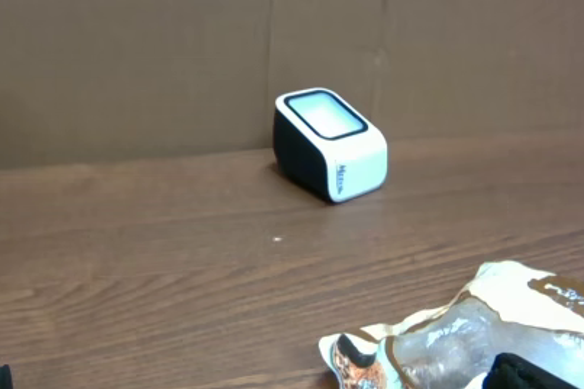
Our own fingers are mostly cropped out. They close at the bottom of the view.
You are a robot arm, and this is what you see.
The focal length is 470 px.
Measured only along the gripper's pointing direction, how far away from the fingertips is the brown snack pouch at 410,366 in centimetres? Round it.
=> Approximately 14 centimetres.
How far left or right should I steer the arm to line up with the brown snack pouch at 410,366 in centimetres? Round it.
=> 11 centimetres right.
